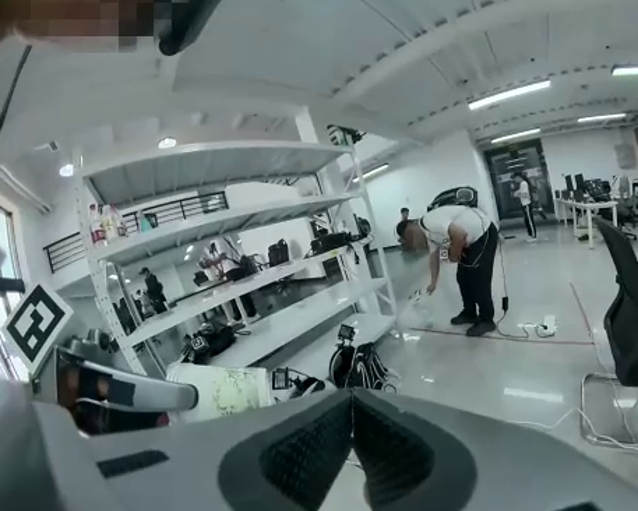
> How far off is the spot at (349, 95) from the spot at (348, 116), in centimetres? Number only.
41.7
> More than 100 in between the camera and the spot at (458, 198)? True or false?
false
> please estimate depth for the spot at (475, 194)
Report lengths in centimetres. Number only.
149.9
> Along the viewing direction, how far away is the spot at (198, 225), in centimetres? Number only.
110.5
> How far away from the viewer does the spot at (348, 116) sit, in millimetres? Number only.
2825
